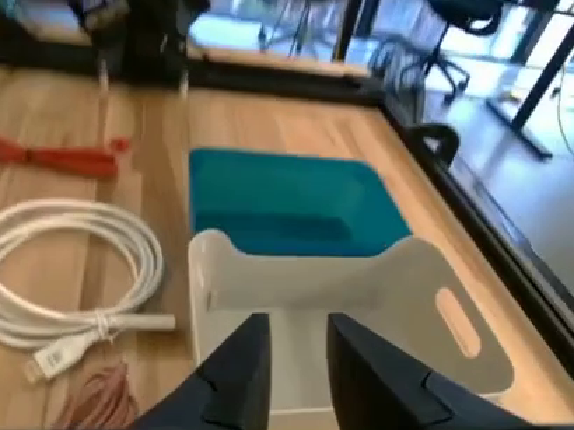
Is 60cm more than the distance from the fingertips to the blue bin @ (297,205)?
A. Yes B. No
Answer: A
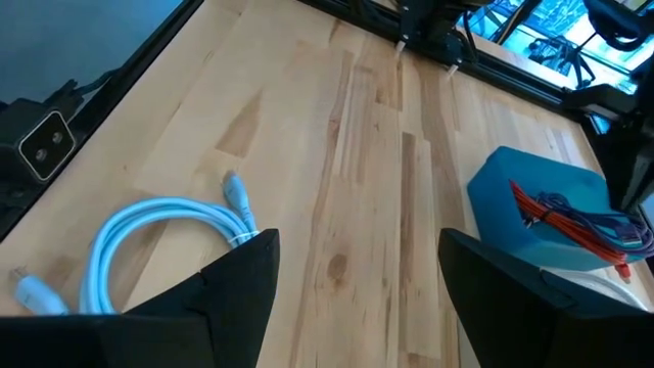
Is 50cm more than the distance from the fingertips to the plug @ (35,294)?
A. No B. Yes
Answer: B
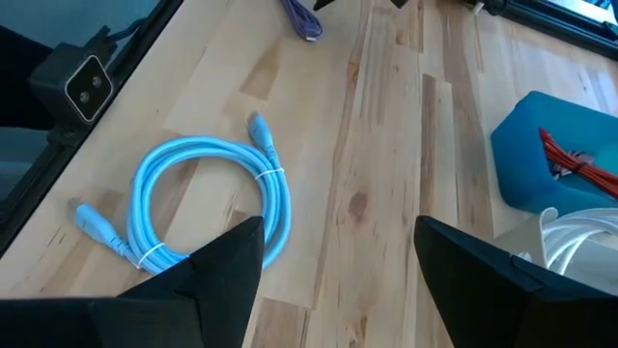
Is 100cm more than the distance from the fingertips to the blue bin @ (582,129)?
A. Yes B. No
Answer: A
